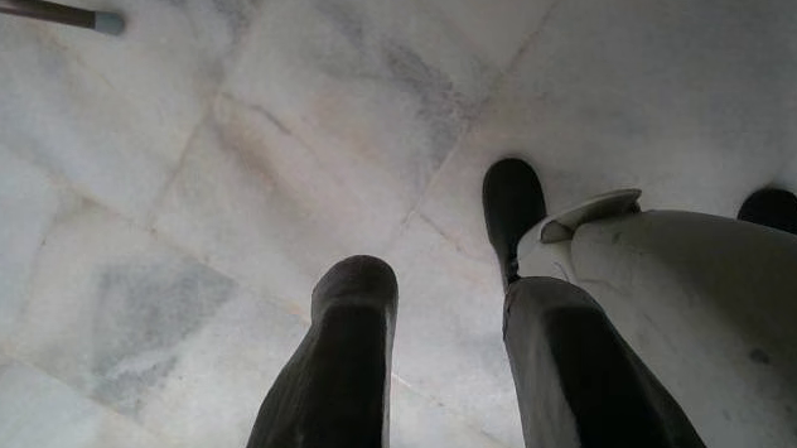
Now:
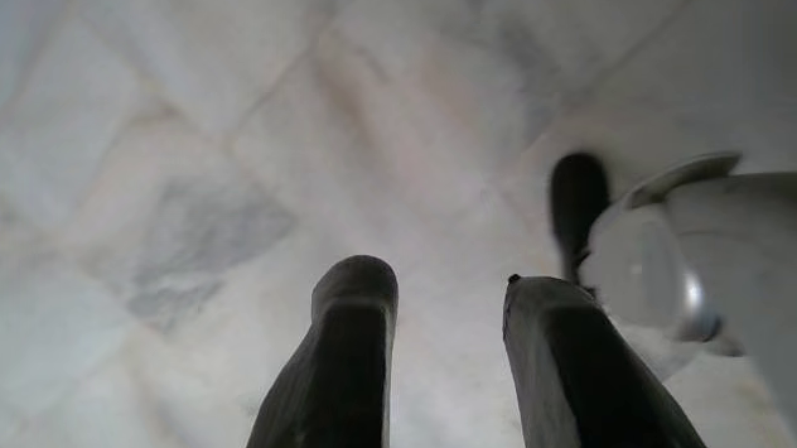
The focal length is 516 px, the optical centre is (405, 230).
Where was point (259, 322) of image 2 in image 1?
[221, 386]
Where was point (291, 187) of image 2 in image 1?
[221, 252]
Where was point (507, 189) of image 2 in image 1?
[428, 212]
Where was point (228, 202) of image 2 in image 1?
[165, 279]
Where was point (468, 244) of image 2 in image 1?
[402, 272]
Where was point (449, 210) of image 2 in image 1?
[376, 243]
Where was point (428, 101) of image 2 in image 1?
[332, 143]
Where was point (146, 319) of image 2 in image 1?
[114, 406]
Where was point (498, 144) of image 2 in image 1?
[409, 170]
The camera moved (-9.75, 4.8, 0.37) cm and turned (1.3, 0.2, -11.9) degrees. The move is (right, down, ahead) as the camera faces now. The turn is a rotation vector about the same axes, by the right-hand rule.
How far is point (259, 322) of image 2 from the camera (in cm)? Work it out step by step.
Match in image 1: (221, 386)
Lens distortion: small
Without the rotation = (221, 386) rotated by (-1.3, -0.2, 11.9) degrees = (188, 357)
Shift in x = 188 − 259 = -71 px
Pixels from centre = 188 − 405 = -217 px
Depth = (focal length × move right − pixels from centre × move ahead) / shift = (516 × (-9.75) − (-217) × 0.37) / (-71) = (-5031 − (-80.29)) / (-71) = -4950.71 / (-71) = 69.7 cm
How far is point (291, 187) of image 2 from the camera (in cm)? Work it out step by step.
Match in image 1: (221, 252)
Lens distortion: small
Without the rotation = (221, 252) rotated by (-1.3, -0.2, 11.9) degrees = (217, 225)
Shift in x = 217 − 291 = -74 px
Pixels from centre = 217 − 405 = -188 px
Depth = (focal length × move right − pixels from centre × move ahead) / shift = (516 × (-9.75) − (-188) × 0.37) / (-74) = (-5031 − (-69.56)) / (-74) = -4961.44 / (-74) = 67.0 cm
